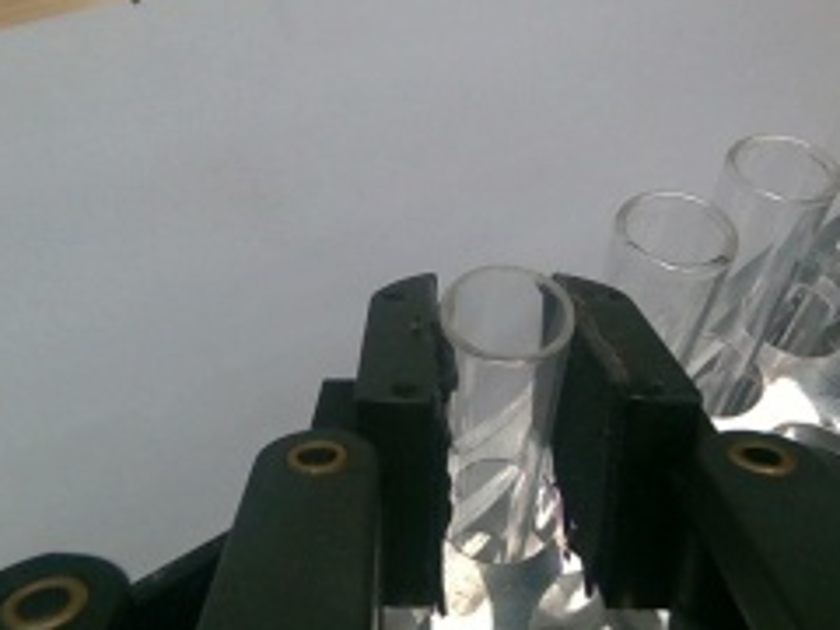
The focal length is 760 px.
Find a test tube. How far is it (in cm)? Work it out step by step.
Position in the image: (505, 309)
Edge pixels: (507, 267), (507, 561)
Size in pixels = 561 - 267 = 294 px
Real size ~ 3.7 cm
Distance from the camera = focal length * real size / size in pixels = 760 * 3.7 / 294 = 9.6 cm
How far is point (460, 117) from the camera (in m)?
0.285
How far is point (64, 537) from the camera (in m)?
0.186
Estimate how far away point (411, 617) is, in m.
0.089
